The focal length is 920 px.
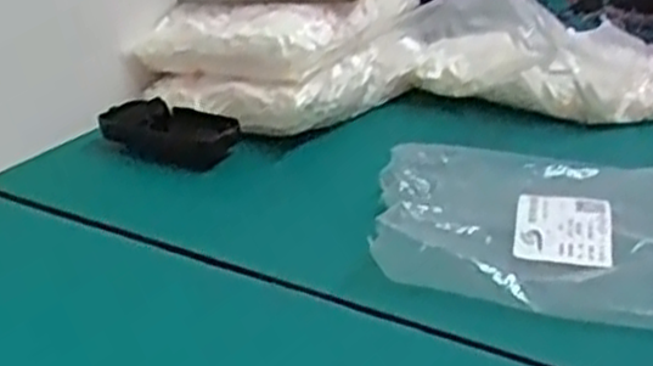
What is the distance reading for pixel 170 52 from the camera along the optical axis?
0.787 metres

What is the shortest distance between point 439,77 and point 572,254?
27.7 cm

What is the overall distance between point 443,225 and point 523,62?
9.18 inches

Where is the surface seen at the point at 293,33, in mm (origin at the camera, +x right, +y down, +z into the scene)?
(-26, -120, 740)

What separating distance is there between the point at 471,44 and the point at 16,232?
0.424 metres

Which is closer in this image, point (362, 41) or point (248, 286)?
point (248, 286)

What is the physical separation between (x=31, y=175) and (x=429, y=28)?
350mm

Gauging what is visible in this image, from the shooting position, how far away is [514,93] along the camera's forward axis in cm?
80.2

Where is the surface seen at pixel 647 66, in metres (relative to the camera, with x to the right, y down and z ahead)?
(0.281, -0.102, 0.799)

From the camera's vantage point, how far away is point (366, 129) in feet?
2.676

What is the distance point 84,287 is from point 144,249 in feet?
0.145

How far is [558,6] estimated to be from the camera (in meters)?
1.166

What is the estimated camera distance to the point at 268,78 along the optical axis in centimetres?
73.6

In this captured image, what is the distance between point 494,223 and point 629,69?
0.948 ft

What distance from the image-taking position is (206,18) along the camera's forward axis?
79.4cm

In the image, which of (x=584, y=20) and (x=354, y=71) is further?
(x=584, y=20)

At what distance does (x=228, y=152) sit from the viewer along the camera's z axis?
2.402 feet

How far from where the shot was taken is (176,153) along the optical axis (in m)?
0.740

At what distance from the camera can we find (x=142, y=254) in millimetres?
602

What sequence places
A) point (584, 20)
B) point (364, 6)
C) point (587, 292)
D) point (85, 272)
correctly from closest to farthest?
point (587, 292) < point (85, 272) < point (364, 6) < point (584, 20)

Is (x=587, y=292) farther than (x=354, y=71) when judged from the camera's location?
No

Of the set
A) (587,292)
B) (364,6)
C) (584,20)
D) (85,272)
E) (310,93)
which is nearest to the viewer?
(587,292)

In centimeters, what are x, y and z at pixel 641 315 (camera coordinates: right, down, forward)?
(17.5, 7.3, 50.5)
